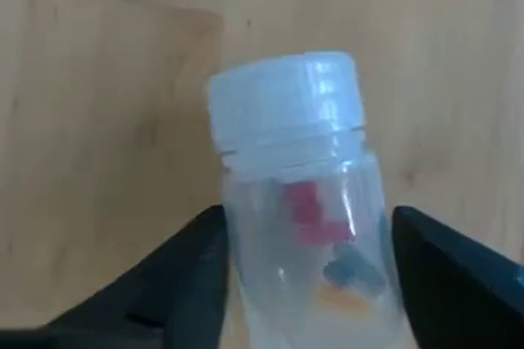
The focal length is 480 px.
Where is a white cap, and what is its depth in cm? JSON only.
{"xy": [286, 97], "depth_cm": 9.5}
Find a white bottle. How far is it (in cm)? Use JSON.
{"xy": [302, 181], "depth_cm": 9.7}
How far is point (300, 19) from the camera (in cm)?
12.1
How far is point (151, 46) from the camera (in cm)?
11.5
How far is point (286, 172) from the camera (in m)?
0.10
